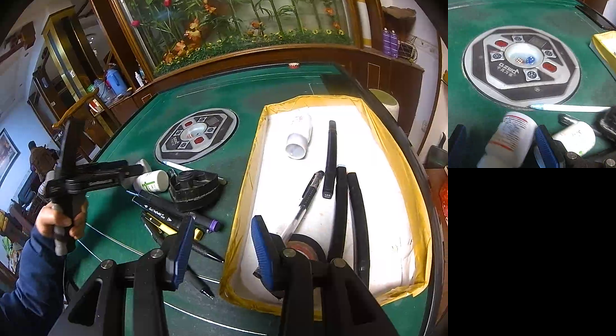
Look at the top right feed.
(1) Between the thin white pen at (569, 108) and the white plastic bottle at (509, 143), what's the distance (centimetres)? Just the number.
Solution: 9.8
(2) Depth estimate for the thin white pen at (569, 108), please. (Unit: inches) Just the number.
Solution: 6.9
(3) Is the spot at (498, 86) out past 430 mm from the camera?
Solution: No.
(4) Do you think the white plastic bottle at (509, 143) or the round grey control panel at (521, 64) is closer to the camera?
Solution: white plastic bottle
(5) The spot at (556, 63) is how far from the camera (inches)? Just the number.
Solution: 9.0
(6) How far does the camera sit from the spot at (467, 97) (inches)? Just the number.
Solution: 6.3
